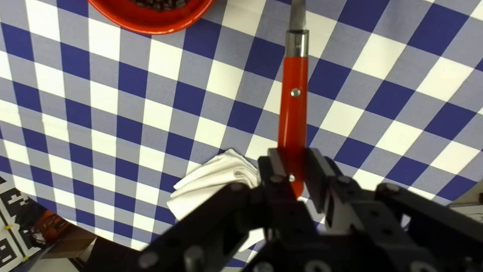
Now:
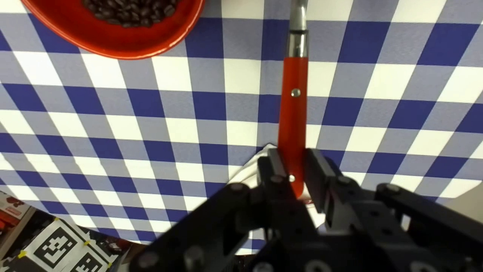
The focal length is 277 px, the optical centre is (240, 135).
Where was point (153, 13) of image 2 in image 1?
[167, 2]
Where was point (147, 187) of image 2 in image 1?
[104, 164]
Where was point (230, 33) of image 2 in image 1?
[225, 39]
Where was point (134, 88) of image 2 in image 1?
[126, 63]
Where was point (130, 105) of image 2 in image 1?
[117, 77]
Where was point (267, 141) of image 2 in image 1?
[230, 145]
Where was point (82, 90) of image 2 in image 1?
[77, 51]
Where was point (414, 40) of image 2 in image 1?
[366, 89]
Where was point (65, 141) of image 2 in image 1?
[40, 95]
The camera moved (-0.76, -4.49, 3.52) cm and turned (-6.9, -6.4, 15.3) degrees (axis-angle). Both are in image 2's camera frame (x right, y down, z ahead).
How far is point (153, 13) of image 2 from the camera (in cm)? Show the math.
Same point in image 1: (167, 2)
Lens distortion: small
With the camera's turn undone = (167, 2) rotated by (6.9, 6.4, -15.3) degrees = (158, -15)
Disparity in y = -15 - 13 = -28 px
Pixels from centre = -15 - 135 = -150 px
Depth = (focal length * move down - pixels from centre * move ahead) / disparity = (277 * (-4.49) - (-150) * 3.52) / (-28) = (-1243.73 - (-528)) / (-28) = -715.73 / (-28) = 25.6 cm
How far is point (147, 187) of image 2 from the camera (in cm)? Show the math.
Same point in image 1: (104, 164)
Lens distortion: small
With the camera's turn undone = (104, 164) rotated by (6.9, 6.4, -15.3) degrees = (149, 159)
Disparity in y = 159 - 187 = -28 px
Pixels from centre = 159 - 135 = 24 px
Depth = (focal length * move down - pixels from centre * move ahead) / disparity = (277 * (-4.49) - 24 * 3.52) / (-28) = (-1243.73 - 84.48) / (-28) = -1328.21 / (-28) = 47.4 cm
